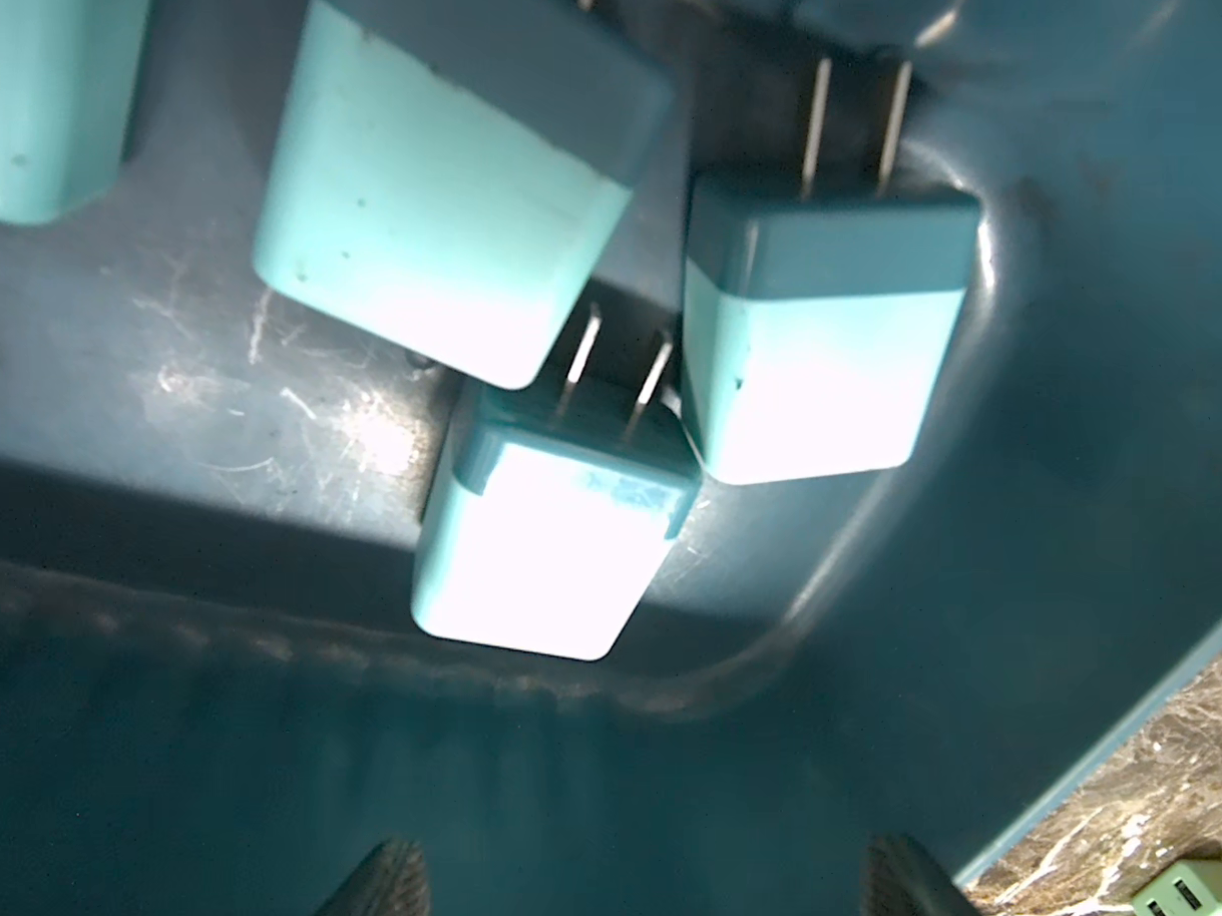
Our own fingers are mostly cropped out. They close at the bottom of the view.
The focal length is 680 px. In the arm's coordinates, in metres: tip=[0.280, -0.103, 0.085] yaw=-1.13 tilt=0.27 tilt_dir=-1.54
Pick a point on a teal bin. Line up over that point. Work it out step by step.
Teal bin: at (79, 703)
Spot straight below the gripper: (585, 647)
Offset right in the image: about -0.089 m
Offset up in the image: about 0.000 m
Image right, in the arm's axes = (cos(yaw), sin(yaw)) = (cos(-1.13), sin(-1.13)) = (0.427, -0.904)
Image up, in the arm's axes = (-sin(yaw), cos(yaw)) = (0.904, 0.427)
Move = offset right * image right + offset up * image up = -0.089 * (0.427, -0.904) + 0.000 * (0.904, 0.427) = (-0.038, 0.080) m
New position = tip + move = (0.280, -0.103) + (-0.038, 0.080) = (0.242, -0.023) m
Distance to move = sqrt((-0.038)^2 + 0.080^2) = 0.089 m
Already lined up (within 0.02 m)? 0.089 >= 0.02, so no
